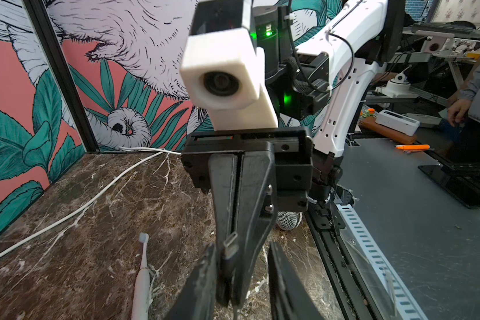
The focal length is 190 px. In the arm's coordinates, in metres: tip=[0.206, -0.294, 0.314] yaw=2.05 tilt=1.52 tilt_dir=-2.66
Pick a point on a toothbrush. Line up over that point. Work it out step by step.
Toothbrush: at (139, 300)
Spot straight below the gripper: (242, 265)
Error right in the image ~ -0.179 m
Error up in the image ~ 0.101 m, after correcting for the viewing angle (in raw pixels, the point is below the landing spot)
Image right, in the arm's axes = (cos(yaw), sin(yaw)) = (cos(2.05), sin(2.05)) = (-0.461, 0.887)
Image up, in the arm's axes = (-sin(yaw), cos(yaw)) = (-0.887, -0.461)
Move = error right * image right + error up * image up = -0.179 * (-0.461, 0.887) + 0.101 * (-0.887, -0.461) = (-0.007, -0.205) m
New position = tip + move = (0.206, -0.294) + (-0.007, -0.205) = (0.199, -0.499) m
Distance to move = sqrt((-0.007)**2 + (-0.205)**2) = 0.205 m
Already lined up (within 0.02 m)? 0.205 >= 0.02, so no
